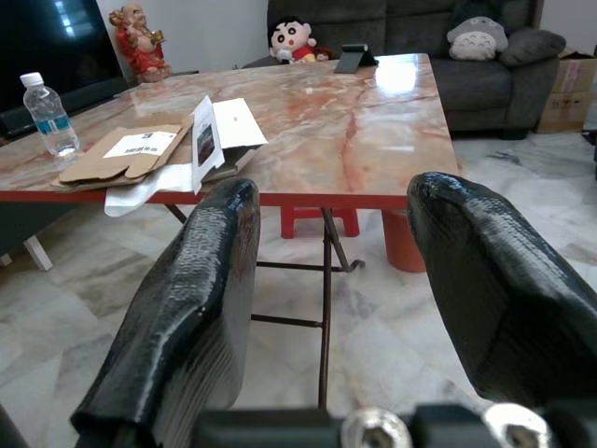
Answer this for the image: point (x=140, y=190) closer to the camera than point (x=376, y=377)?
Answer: yep
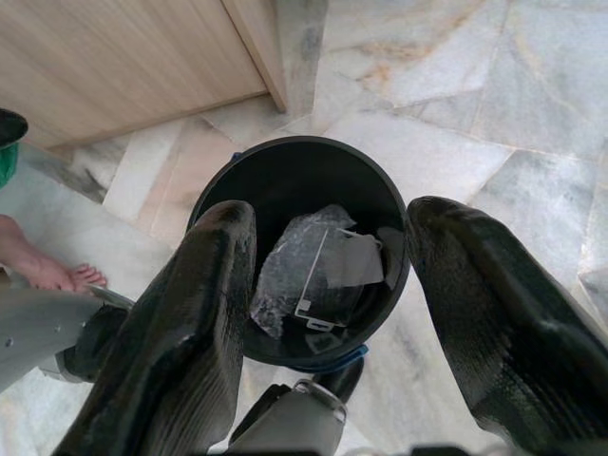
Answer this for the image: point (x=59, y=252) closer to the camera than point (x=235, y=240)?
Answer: nope
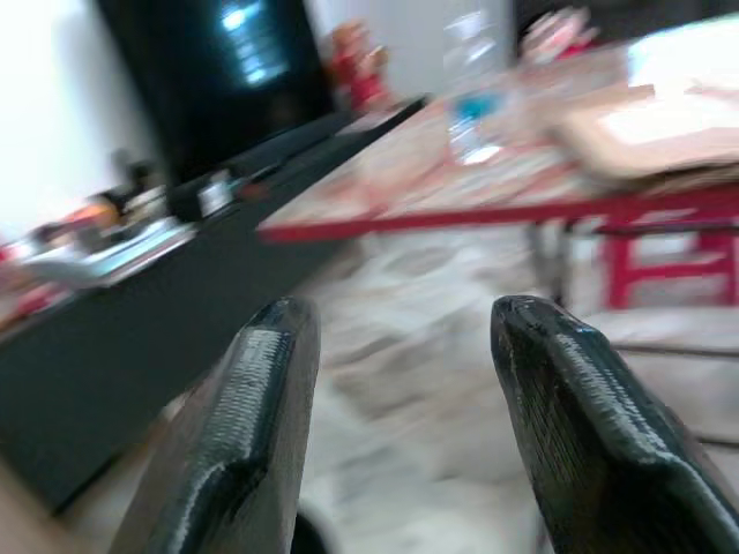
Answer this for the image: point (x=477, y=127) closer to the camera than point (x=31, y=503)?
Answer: yep
